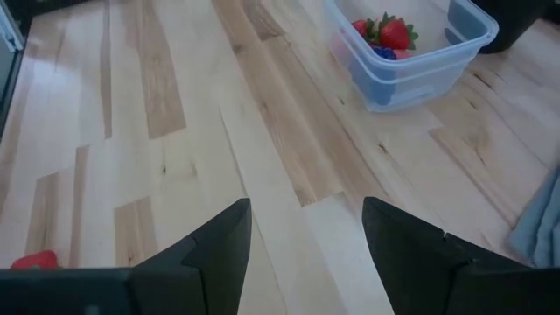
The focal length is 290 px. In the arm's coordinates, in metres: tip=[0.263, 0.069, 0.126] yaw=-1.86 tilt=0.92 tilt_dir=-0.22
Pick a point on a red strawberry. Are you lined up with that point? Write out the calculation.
Red strawberry: pixel (41, 259)
Spot straight below the gripper: (310, 278)
Error right in the image: about -0.230 m
Error up in the image: about 0.013 m
Image right, in the arm's axes = (cos(yaw), sin(yaw)) = (cos(-1.86), sin(-1.86)) = (-0.285, -0.958)
Image up, in the arm's axes = (-sin(yaw), cos(yaw)) = (0.958, -0.285)
Move = error right * image right + error up * image up = -0.230 * (-0.285, -0.958) + 0.013 * (0.958, -0.285) = (0.078, 0.217) m
Target = tip + move = (0.263, 0.069) + (0.078, 0.217) = (0.341, 0.286) m
Distance to move = sqrt(0.078^2 + 0.217^2) = 0.231 m
Lined up (within 0.02 m)? 0.231 >= 0.02, so no
